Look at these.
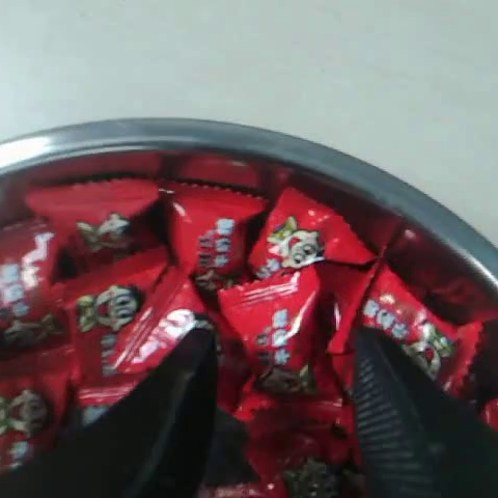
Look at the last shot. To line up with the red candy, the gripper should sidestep left.
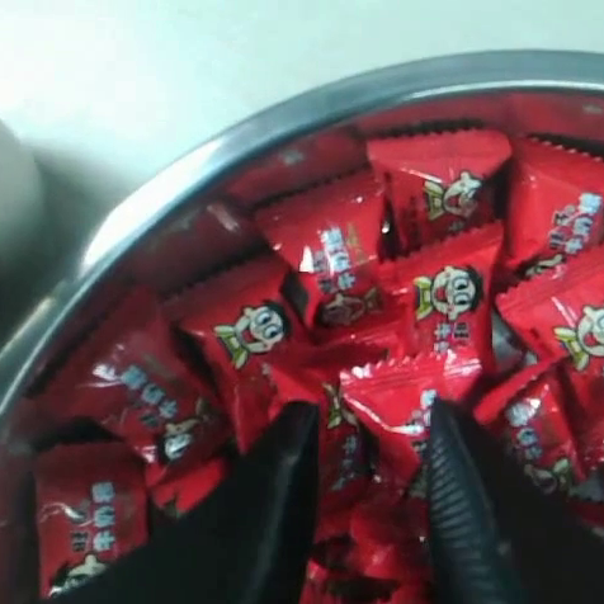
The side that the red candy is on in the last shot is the left.
